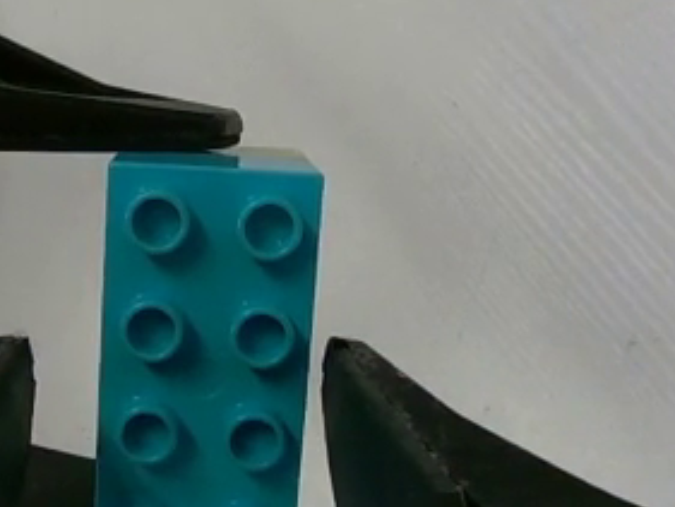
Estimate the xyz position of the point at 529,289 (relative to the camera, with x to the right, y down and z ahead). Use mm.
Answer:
(65, 12, 347)

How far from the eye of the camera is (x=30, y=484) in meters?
0.17

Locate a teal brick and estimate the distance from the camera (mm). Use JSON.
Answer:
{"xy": [212, 361], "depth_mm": 137}

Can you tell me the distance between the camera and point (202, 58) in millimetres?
428

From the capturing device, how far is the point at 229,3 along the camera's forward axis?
42.4 centimetres

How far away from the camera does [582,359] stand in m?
0.34

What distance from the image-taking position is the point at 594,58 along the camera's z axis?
1.131ft

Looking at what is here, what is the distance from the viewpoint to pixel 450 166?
1.198 feet

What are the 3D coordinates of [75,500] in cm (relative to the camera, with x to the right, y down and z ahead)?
(-4.6, 4.4, 16.3)

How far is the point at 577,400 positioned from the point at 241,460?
22.0 cm

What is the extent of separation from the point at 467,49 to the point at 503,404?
132mm

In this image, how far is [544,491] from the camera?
0.09m

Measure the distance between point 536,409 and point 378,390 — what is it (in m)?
0.23

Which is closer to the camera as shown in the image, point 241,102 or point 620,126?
point 620,126

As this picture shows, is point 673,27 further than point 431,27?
No

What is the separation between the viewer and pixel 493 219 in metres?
0.35

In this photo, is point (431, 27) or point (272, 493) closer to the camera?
point (272, 493)

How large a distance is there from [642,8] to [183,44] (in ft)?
0.65
